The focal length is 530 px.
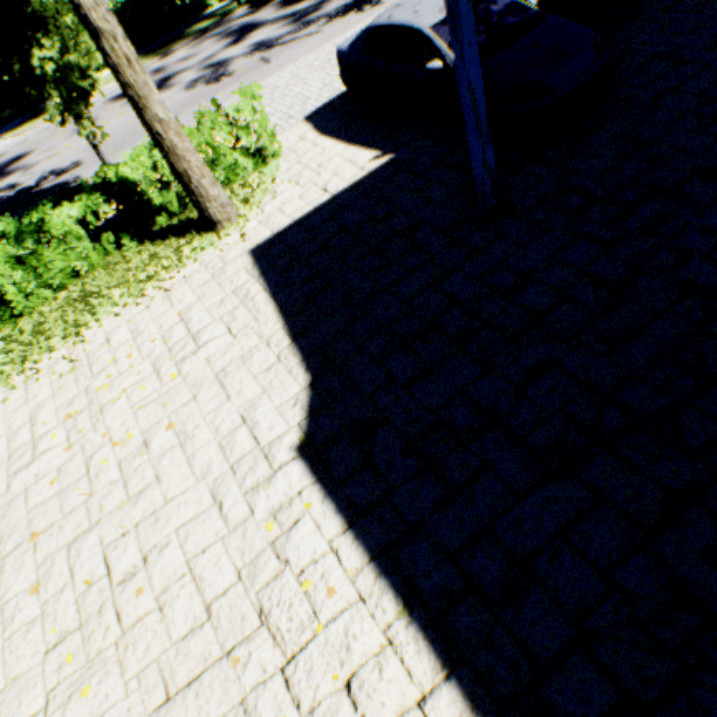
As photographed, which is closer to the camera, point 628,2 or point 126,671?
point 126,671

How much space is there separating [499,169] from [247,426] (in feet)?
16.6

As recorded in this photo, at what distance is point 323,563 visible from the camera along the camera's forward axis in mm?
4615

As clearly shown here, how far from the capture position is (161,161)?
362 inches

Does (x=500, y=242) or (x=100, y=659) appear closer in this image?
(x=100, y=659)

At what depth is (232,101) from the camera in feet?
43.7

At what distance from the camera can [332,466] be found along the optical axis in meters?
5.23

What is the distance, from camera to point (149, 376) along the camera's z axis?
276 inches

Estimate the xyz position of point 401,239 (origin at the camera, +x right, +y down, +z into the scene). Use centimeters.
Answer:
(57, -165, 729)

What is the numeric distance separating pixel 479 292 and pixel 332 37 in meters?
11.6

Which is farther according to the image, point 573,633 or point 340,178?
point 340,178

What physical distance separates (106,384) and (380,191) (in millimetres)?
4998

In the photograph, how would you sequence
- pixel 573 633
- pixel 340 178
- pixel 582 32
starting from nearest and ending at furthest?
pixel 573 633 → pixel 582 32 → pixel 340 178

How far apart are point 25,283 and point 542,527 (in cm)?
906

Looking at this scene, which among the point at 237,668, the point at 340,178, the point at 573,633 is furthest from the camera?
the point at 340,178

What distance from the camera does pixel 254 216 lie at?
902cm

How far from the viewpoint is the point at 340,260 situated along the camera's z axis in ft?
24.3

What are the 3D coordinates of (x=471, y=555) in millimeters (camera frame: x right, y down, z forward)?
(871, 1543, 4317)

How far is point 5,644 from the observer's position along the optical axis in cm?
499

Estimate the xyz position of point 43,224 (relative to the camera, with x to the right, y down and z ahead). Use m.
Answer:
(-5.48, -2.34, 8.75)

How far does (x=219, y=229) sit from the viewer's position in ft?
29.6

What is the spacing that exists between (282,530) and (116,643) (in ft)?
5.73

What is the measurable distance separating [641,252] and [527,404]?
2278 millimetres
